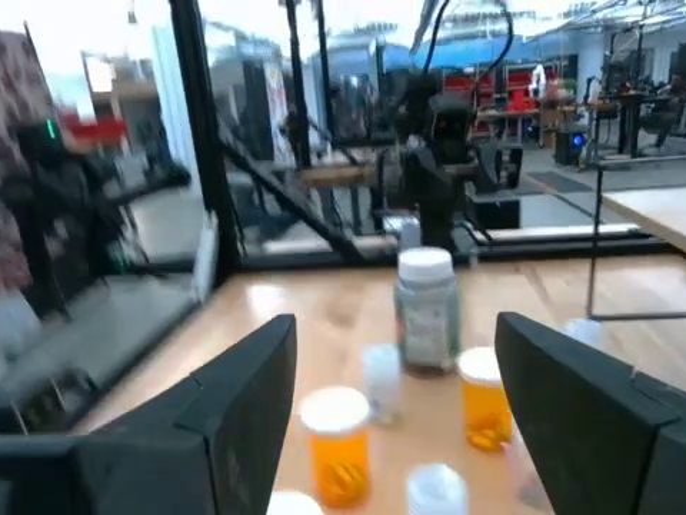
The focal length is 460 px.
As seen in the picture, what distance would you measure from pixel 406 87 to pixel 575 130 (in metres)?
4.031

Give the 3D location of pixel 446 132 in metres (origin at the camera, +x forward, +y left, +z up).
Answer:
(0.588, -0.134, 0.161)

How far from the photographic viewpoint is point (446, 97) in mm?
592

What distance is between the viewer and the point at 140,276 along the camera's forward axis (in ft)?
2.793

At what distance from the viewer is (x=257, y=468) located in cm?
7.7

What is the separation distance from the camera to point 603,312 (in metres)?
0.535

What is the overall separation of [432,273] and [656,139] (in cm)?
443.7

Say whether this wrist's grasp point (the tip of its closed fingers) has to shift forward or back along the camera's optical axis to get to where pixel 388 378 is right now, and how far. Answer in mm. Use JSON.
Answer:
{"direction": "forward", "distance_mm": 266}

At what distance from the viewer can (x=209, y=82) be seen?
0.720m

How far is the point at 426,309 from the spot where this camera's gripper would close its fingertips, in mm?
324

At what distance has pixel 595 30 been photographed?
3.871m

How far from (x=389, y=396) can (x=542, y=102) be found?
436.0cm

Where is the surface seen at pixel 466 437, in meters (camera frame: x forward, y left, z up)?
(0.356, -0.097, -0.140)

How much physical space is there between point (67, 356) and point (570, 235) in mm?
758

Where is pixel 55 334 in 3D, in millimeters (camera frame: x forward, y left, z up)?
(634, 388, -103)

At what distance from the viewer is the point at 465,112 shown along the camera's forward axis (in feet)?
1.889

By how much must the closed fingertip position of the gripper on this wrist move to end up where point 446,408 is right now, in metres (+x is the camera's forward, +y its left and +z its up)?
(0.291, -0.077, -0.113)

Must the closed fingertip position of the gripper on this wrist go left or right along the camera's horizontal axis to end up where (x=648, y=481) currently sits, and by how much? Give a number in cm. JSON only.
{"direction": "right", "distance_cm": 2.5}

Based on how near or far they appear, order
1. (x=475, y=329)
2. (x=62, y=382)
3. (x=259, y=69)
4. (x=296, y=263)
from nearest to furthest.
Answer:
(x=62, y=382)
(x=475, y=329)
(x=296, y=263)
(x=259, y=69)

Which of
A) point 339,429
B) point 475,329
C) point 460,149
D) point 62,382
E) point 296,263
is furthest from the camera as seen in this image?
point 296,263

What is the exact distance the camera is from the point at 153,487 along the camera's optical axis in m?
0.046

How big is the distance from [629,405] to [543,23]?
4.673 meters

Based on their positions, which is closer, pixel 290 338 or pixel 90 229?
pixel 290 338

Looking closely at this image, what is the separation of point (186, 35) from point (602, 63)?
13.990 ft

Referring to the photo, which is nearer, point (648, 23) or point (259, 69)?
point (259, 69)

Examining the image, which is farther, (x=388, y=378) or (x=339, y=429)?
(x=388, y=378)

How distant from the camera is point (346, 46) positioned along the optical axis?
8.328 ft
